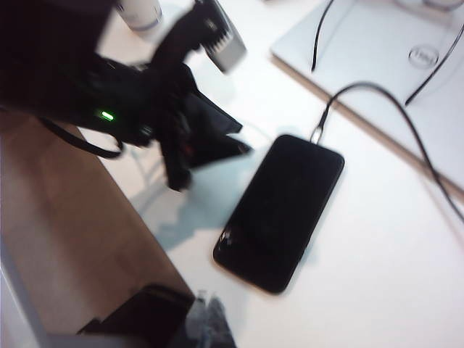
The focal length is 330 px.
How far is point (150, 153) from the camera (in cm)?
40.9
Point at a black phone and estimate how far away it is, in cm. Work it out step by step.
Position in the image: (279, 210)
Endpoints: (244, 279), (313, 143)
Span in the image = √((313 - 244)² + (279 - 143)²) = 153 px
Physical span ≈ 16.1 cm
Depth = focal length · physical span / span in the image = 330 · 16.1 / 153 = 34.7 cm
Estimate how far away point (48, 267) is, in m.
1.193
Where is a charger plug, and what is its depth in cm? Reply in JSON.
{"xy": [317, 133], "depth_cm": 37.4}
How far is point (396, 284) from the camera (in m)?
0.305
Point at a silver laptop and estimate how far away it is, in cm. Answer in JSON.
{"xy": [406, 80], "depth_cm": 36.9}
